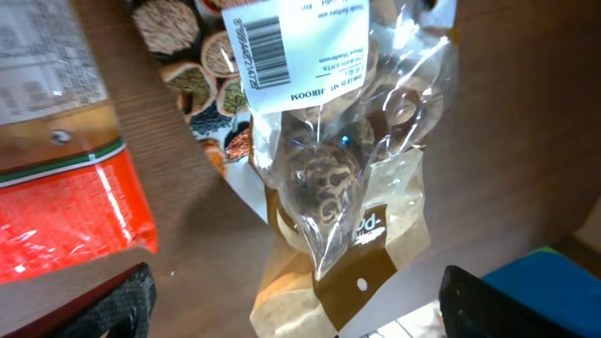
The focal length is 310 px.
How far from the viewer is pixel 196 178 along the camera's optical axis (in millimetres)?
165

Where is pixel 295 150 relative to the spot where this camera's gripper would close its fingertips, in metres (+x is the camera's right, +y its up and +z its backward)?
(-0.001, 0.042, -0.039)

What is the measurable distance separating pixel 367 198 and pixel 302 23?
0.102m

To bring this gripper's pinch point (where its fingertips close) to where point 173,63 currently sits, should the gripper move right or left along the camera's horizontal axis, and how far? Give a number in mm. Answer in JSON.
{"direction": "left", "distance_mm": 37}

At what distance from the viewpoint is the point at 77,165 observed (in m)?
0.112

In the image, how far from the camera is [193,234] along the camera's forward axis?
0.597 ft

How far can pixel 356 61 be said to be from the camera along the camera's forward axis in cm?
11.7

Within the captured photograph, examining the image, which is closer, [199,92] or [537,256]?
[199,92]

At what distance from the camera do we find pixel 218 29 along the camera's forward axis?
0.097m

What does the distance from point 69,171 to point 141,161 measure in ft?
0.127

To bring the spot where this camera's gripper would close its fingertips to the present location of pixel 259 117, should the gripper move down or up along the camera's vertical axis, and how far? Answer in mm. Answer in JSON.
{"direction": "up", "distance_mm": 55}

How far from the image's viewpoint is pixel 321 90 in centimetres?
12.1

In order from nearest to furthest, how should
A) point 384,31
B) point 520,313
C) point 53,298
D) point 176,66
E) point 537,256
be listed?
point 520,313 < point 176,66 < point 384,31 < point 53,298 < point 537,256

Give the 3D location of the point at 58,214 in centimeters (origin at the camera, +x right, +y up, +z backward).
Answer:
(-9.1, -1.8, -11.5)

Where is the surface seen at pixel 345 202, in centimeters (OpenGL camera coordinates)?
(2.2, -1.6, -14.0)

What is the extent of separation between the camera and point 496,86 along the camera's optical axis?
8.16 inches

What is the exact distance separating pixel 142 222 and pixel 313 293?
10.1 centimetres

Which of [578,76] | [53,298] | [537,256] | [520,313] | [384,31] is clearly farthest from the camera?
[537,256]

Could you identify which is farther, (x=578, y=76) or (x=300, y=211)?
(x=578, y=76)

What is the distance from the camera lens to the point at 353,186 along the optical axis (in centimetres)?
14.4

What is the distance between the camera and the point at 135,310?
8.5 centimetres

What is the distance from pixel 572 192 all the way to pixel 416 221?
23.2cm

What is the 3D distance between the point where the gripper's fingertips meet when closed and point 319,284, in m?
0.093

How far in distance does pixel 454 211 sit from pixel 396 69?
0.185 metres

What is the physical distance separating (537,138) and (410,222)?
0.140 m

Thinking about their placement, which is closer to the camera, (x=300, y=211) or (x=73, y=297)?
(x=300, y=211)

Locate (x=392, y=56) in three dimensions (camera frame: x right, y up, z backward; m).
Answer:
(0.039, 0.046, -0.125)
